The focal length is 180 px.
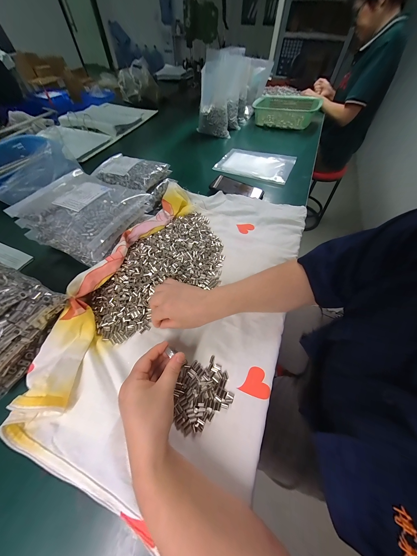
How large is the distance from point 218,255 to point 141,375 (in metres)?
0.29

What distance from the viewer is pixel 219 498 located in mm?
191

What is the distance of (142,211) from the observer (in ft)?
1.46

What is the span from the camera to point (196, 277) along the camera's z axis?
38.9cm

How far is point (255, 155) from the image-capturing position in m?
0.70

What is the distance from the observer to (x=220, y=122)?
2.593 ft

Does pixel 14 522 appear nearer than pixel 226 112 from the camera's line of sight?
Yes

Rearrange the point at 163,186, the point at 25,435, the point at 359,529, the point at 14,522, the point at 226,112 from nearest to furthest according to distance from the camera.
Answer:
the point at 359,529, the point at 14,522, the point at 25,435, the point at 163,186, the point at 226,112

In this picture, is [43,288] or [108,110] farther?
[108,110]

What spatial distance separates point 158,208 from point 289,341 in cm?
50.1

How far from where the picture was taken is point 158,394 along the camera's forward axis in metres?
0.22

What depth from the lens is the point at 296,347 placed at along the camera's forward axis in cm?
44.2

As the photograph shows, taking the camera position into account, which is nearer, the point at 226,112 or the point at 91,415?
the point at 91,415

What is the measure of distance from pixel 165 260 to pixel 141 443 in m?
0.29

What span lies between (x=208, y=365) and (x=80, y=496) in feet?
0.69

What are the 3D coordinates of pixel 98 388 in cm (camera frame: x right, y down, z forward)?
(-16.7, 16.8, 27.6)

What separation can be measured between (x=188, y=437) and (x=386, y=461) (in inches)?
8.37

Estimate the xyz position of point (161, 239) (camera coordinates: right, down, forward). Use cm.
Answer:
(-10.8, -9.0, 42.2)

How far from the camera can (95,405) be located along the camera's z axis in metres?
0.26

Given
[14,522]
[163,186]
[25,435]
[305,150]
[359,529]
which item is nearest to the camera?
[359,529]

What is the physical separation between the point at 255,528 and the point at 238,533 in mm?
25

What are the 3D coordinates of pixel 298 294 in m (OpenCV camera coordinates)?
(0.154, 0.028, 0.309)

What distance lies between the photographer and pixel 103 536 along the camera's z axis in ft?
0.67
